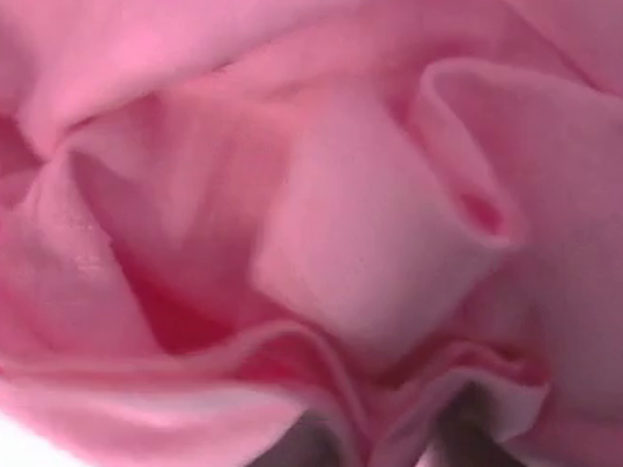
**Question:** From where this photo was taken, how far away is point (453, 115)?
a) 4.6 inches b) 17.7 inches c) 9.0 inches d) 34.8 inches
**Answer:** a

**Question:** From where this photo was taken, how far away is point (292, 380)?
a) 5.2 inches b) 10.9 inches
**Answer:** a

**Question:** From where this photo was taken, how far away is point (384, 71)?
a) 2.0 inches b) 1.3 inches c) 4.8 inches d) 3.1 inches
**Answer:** c

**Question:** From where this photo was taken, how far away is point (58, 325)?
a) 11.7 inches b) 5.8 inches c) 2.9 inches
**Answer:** b

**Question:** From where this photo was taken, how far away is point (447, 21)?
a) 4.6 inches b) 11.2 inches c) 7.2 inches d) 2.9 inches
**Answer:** a

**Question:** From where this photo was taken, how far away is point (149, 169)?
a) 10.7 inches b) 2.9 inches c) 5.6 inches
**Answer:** c

